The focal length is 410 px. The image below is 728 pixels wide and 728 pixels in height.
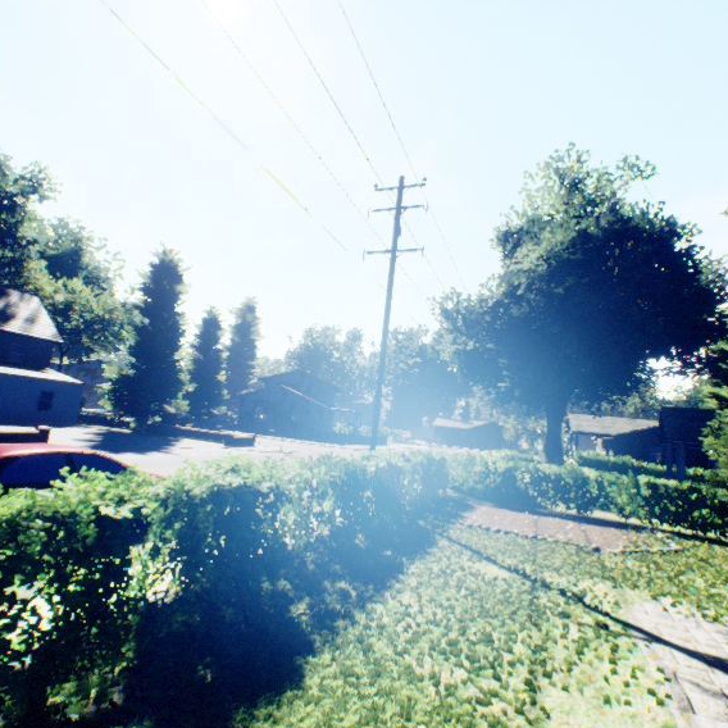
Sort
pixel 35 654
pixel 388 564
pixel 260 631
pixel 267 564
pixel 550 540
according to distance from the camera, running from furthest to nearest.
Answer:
pixel 550 540 > pixel 388 564 > pixel 267 564 > pixel 260 631 > pixel 35 654

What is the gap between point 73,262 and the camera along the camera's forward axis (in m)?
66.6

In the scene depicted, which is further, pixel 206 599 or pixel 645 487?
pixel 645 487

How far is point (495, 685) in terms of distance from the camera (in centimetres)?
425

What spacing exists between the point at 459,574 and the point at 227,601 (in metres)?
4.13

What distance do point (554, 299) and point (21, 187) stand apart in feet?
176

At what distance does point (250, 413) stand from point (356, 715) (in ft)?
177

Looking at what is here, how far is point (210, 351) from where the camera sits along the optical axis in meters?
55.2

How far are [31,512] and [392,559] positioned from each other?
6.42 m

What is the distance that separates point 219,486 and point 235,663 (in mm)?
1813

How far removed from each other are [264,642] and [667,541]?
42.8 feet

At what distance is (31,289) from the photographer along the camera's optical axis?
146 feet

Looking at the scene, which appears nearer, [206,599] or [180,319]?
[206,599]

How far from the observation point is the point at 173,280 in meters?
35.9

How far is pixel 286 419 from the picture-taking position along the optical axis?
30.3 meters

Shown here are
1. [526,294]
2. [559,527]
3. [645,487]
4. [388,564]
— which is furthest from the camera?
[526,294]

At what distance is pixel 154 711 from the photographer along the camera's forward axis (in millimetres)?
3509

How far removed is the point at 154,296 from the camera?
3467 cm

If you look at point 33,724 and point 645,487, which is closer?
point 33,724

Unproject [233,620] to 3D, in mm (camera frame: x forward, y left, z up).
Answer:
(5072, 1590, -3159)

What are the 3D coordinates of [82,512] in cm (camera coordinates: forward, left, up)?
(388, 261, -138)

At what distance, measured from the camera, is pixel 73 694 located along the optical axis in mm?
3637

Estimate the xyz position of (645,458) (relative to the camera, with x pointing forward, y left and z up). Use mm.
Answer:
(42695, -29942, -10047)
